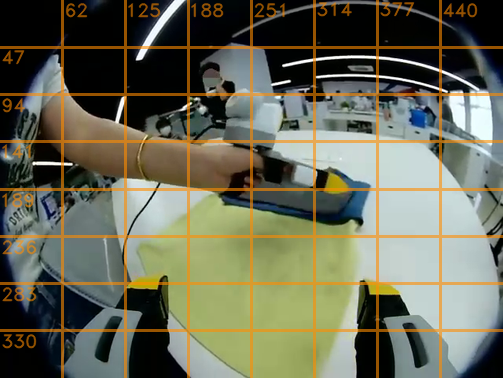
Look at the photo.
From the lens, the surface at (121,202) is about 0.58 meters away.
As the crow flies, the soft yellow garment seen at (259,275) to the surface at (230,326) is 0.07 meters.
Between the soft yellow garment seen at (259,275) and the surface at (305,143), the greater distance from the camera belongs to the surface at (305,143).
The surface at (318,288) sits 0.16 meters from the camera.
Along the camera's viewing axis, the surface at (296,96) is 2.12 meters out.
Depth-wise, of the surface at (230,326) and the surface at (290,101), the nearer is the surface at (230,326).
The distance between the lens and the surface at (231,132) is 0.18 meters.
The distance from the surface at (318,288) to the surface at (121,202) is 0.83 meters.
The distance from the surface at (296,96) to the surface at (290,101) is 0.12 meters.
